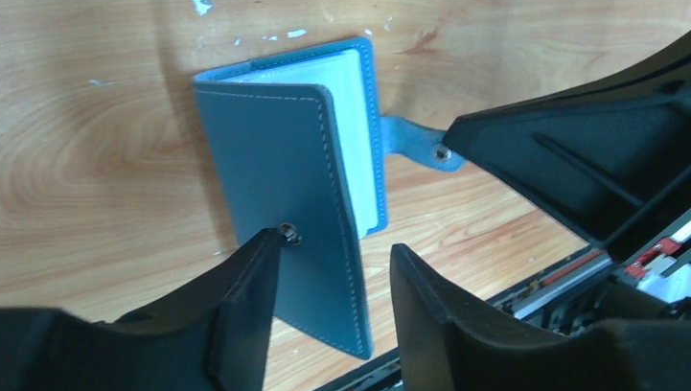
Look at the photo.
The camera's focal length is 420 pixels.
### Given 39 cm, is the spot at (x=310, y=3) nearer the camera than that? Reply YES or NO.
YES

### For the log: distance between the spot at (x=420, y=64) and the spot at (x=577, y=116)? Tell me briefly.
About 8.6 cm, straight-line.

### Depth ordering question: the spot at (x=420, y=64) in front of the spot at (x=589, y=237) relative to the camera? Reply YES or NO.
NO

